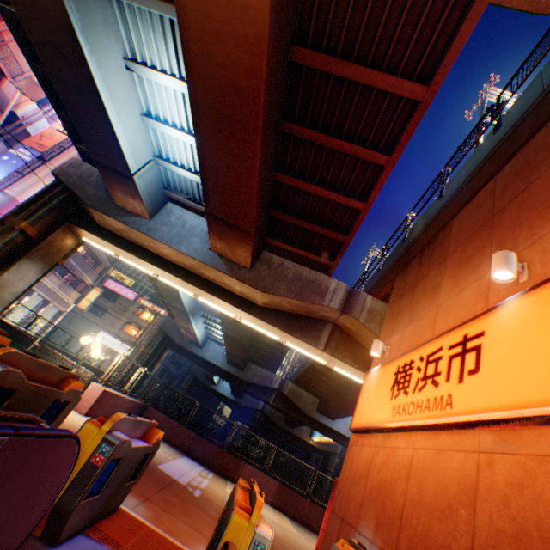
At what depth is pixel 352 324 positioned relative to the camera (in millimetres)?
12141

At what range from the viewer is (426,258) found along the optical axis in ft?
27.0

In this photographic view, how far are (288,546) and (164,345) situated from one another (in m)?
28.9

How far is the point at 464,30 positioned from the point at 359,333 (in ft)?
33.2

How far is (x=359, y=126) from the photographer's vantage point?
24.3 ft

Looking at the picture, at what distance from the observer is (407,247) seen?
10984 mm

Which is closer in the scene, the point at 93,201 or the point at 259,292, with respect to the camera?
the point at 259,292

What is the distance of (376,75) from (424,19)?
1.14 metres

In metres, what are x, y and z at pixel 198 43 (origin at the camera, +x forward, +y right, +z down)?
(5.96, -1.67, -5.02)

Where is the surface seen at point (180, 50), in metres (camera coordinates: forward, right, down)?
(7.93, -2.74, -6.48)

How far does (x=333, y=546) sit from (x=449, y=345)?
145 inches

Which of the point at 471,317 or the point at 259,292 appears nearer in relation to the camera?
the point at 471,317

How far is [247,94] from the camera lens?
6336mm

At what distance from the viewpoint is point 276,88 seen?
6.68 metres

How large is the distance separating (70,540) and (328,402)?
85.4 ft

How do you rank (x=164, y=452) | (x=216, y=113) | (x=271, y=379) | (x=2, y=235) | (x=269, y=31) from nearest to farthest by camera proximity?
1. (x=269, y=31)
2. (x=216, y=113)
3. (x=164, y=452)
4. (x=2, y=235)
5. (x=271, y=379)

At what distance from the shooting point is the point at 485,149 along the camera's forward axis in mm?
7805

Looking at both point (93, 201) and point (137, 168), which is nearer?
point (137, 168)

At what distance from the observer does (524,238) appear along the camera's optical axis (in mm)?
4402

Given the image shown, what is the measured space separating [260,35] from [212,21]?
109 centimetres

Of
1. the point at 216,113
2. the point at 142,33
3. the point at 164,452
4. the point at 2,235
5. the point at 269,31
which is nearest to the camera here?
the point at 269,31

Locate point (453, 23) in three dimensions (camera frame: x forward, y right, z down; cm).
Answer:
(539, 350, -493)

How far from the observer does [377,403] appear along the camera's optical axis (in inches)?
250
